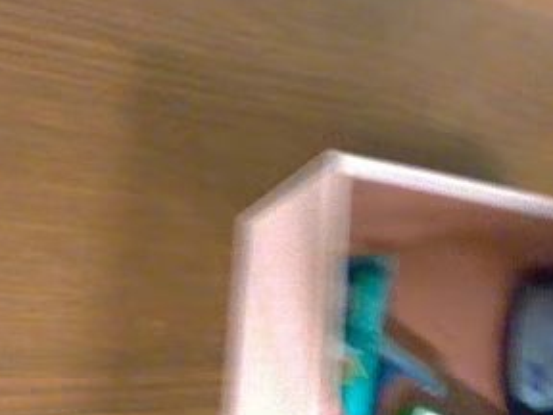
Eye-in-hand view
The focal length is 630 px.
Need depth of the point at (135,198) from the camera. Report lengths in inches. Estimated at 11.1 in.
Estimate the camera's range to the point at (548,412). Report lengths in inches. 11.8 in, roughly.
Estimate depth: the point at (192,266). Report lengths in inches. 11.2 in, roughly.
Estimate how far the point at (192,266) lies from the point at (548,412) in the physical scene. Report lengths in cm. Roughly 17.9 cm.
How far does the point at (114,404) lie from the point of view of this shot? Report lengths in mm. Roughly 254 mm from the viewpoint.
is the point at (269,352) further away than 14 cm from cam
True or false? true
